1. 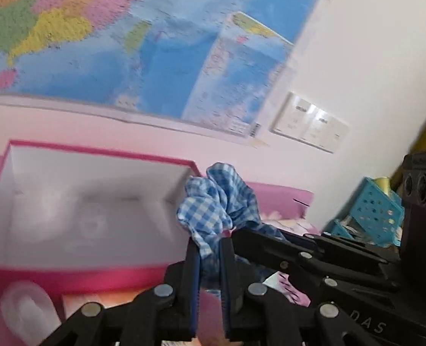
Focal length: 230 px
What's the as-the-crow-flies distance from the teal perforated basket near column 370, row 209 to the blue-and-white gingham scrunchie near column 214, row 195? ~855 millimeters
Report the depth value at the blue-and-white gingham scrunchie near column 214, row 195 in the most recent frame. ~138 millimeters
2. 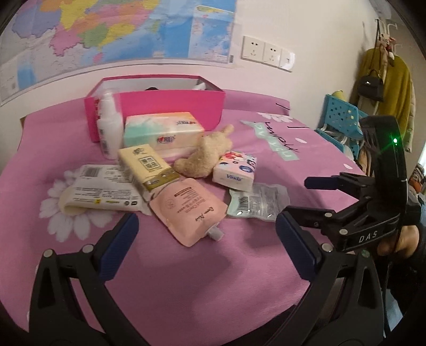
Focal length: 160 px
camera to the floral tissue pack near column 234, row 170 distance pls ~202 millimeters
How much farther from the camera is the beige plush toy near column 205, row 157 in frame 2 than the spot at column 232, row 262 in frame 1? 105 millimeters
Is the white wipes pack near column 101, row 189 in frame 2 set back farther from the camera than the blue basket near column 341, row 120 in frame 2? no
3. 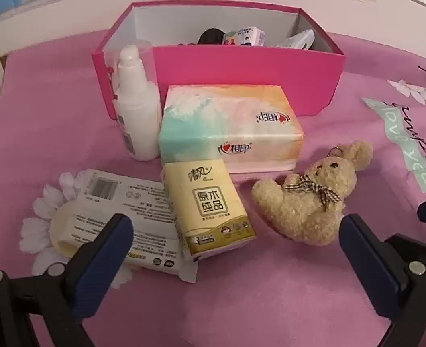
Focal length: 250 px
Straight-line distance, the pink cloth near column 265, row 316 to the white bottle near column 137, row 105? ~197 millimeters
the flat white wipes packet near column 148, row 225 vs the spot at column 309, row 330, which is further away the flat white wipes packet near column 148, row 225
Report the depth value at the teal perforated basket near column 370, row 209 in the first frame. ~736 millimeters
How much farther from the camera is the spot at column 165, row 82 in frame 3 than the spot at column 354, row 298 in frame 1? 162 millimeters
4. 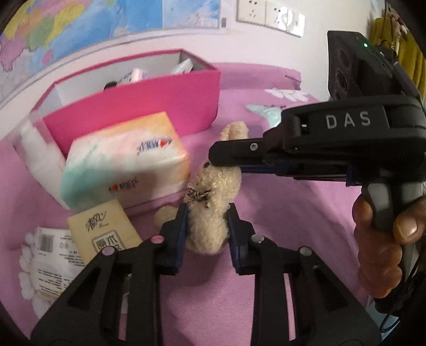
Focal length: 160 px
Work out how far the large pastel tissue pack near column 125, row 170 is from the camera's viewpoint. ~120 millimeters
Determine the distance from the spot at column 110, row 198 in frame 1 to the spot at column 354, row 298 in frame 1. ~347 millimeters
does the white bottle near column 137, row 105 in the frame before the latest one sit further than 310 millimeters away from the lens no
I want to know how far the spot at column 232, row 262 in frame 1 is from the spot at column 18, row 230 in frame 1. ~298 millimeters
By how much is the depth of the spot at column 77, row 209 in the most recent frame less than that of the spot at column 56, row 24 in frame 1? 78 millimeters
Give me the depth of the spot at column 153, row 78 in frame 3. ~202 millimeters
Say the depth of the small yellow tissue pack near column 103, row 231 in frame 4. ~100 millimeters
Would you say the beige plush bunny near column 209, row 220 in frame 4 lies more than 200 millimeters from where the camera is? no
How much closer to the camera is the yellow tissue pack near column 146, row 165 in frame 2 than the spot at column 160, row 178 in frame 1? 175 millimeters
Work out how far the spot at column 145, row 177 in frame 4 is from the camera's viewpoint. ~129 millimeters
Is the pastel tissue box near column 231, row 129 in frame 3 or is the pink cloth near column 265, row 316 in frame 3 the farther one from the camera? the pastel tissue box
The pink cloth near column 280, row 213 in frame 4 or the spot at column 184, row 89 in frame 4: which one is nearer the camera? the pink cloth near column 280, row 213 in frame 4
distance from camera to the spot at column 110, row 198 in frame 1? ~343 millimeters
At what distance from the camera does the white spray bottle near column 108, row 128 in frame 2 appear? ~212 millimeters
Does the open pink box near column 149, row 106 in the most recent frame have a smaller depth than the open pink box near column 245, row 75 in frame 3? yes
